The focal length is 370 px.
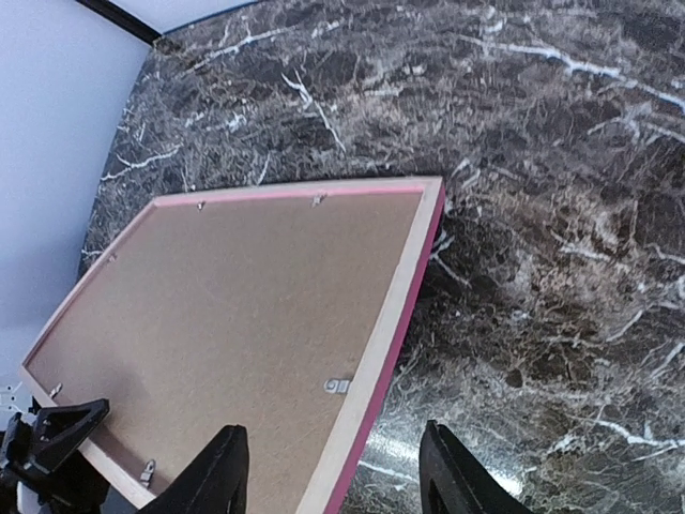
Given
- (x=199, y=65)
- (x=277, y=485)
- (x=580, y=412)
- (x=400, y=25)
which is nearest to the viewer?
(x=277, y=485)

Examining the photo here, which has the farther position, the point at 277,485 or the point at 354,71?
the point at 354,71

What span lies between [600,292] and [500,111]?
19.5 centimetres

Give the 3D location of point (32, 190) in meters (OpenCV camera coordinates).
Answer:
(-0.622, -0.140, 0.575)

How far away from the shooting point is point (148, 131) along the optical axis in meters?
0.60

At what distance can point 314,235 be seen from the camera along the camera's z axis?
319 millimetres

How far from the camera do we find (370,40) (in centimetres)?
40.0

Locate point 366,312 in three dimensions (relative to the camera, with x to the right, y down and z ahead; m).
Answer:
(0.022, 0.036, 0.242)

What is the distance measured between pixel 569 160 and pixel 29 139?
892 millimetres

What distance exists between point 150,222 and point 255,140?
0.18m

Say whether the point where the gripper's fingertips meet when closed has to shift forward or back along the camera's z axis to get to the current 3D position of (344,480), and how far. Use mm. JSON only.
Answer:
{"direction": "forward", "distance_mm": 66}

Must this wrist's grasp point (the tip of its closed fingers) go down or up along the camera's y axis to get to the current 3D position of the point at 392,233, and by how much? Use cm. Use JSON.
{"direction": "up", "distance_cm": 7.1}

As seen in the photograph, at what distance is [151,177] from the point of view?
56.6 centimetres

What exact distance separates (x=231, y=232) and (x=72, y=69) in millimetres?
635

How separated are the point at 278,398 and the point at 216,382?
55mm

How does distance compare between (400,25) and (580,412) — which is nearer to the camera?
(580,412)

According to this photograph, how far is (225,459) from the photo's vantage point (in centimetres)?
7.7

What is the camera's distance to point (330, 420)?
0.20m

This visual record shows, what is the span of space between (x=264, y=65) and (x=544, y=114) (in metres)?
0.38

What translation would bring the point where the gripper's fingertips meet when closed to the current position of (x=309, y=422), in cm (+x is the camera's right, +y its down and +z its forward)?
(-1.4, 4.4, 10.5)

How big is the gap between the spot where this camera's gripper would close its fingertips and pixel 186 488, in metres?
0.04

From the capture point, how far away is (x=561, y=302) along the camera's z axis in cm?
27.1

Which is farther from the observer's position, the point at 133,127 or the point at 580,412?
the point at 133,127

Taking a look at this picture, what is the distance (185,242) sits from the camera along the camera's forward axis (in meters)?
0.39

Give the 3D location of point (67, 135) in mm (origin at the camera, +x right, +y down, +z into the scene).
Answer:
(-570, -262, 616)

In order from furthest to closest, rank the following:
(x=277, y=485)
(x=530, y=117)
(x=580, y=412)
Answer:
(x=530, y=117)
(x=580, y=412)
(x=277, y=485)

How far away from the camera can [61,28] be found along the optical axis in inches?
20.68
